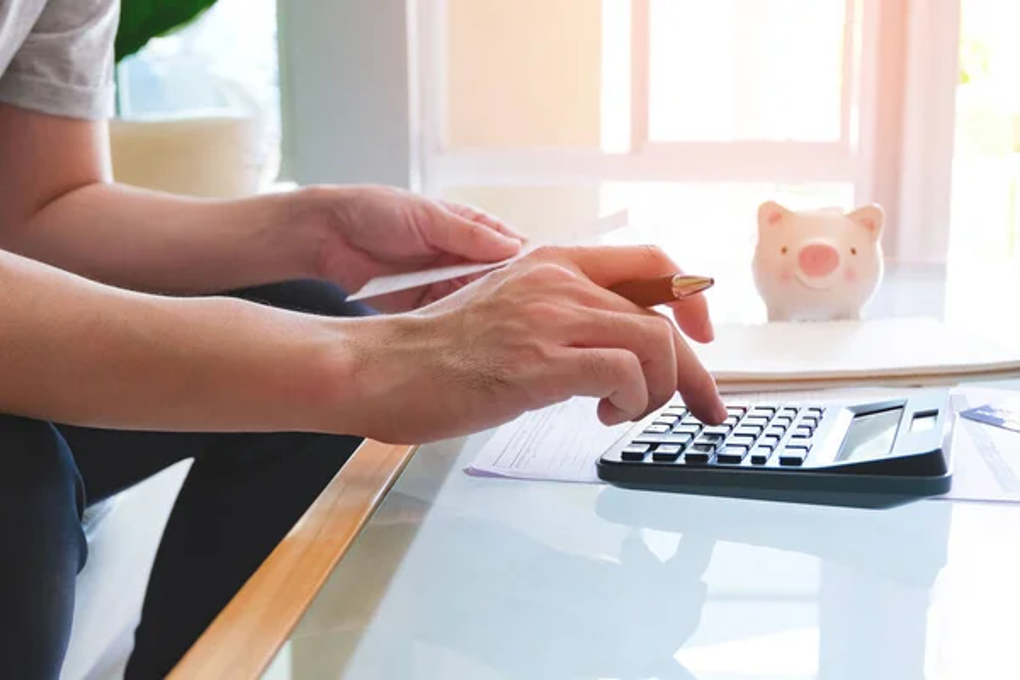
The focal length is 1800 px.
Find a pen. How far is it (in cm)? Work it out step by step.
Location: (662, 289)
Edge pixels: (612, 291), (714, 283)
Apparent span = sqrt((714 - 612)^2 + (291 - 283)^2) = 102 px
True span: about 5.0 cm
Distance from the camera = focal length * true span / apparent span = 1800 * 5.0 / 102 = 88.2 cm
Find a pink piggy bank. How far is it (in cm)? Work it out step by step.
Location: (818, 262)
Edge pixels: (755, 274), (881, 249)
Apparent span = sqrt((881 - 755)^2 + (274 - 249)^2) = 128 px
True span: about 8.6 cm
Distance from the camera = focal length * true span / apparent span = 1800 * 8.6 / 128 = 120.9 cm
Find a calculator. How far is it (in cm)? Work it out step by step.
Location: (794, 451)
Edge pixels: (597, 461), (947, 447)
Apparent span = sqrt((947 - 597)^2 + (461 - 447)^2) = 350 px
True span: about 16.8 cm
Distance from the camera = focal length * true span / apparent span = 1800 * 16.8 / 350 = 86.4 cm
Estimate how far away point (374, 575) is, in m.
0.76
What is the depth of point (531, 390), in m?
0.81
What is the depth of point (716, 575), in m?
0.76
